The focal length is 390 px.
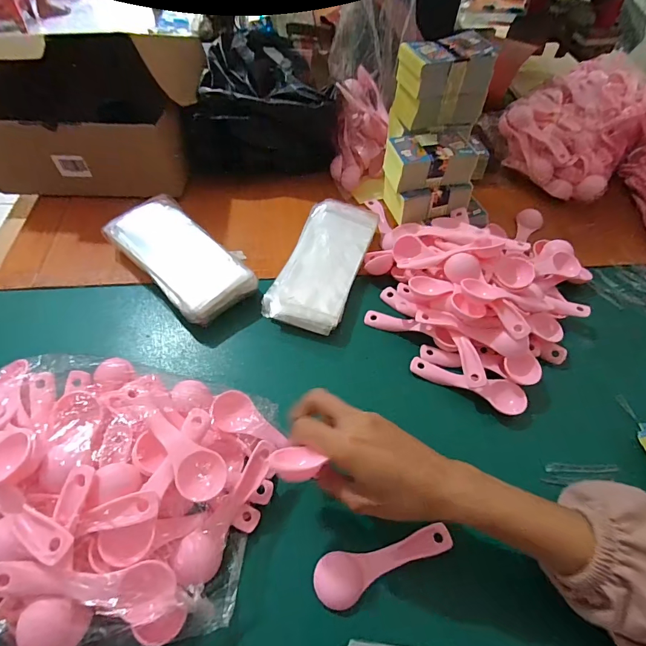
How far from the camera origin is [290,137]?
538 millimetres

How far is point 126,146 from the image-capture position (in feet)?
1.557

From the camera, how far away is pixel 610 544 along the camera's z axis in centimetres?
23.5

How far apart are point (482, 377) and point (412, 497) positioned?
17.0 cm

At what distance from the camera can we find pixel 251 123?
1.737 feet

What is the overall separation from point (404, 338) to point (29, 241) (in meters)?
0.481

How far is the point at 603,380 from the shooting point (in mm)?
404

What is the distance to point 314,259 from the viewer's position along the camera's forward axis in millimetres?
466

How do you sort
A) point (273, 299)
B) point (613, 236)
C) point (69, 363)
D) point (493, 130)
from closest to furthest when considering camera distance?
point (69, 363) → point (273, 299) → point (613, 236) → point (493, 130)

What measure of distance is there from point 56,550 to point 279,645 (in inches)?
6.55

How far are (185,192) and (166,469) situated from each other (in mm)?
390

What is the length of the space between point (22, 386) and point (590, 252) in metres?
0.674

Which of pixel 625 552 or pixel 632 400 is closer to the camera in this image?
pixel 625 552

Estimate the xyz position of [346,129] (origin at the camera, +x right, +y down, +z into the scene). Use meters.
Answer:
(0.033, -0.279, 0.556)

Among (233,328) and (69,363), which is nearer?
(69,363)

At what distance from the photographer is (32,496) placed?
0.267 metres

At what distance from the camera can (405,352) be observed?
41.7cm

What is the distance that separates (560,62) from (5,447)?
111.6cm

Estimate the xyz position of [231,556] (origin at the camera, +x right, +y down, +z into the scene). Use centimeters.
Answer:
(-7.0, 18.0, 29.9)

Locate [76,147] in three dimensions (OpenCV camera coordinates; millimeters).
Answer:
(-307, -219, 481)

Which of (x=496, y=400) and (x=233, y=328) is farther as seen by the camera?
(x=233, y=328)

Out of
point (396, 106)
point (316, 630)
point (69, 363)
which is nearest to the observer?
point (316, 630)

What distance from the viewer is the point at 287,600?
0.955 ft
